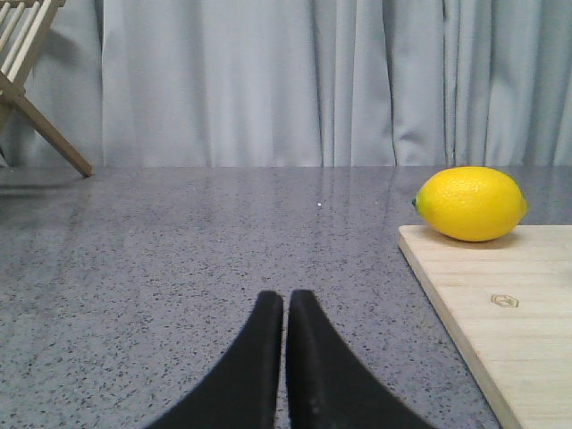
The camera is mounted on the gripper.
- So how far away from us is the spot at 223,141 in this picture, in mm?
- Approx. 755 millimeters.
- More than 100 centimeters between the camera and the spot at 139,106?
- Nope.
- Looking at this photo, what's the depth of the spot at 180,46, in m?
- Approx. 0.698 meters.
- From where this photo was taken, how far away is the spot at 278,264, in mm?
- Approx. 397 millimeters.
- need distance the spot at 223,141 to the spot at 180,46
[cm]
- Approx. 16.5 centimeters.
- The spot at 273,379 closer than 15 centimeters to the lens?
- Yep.
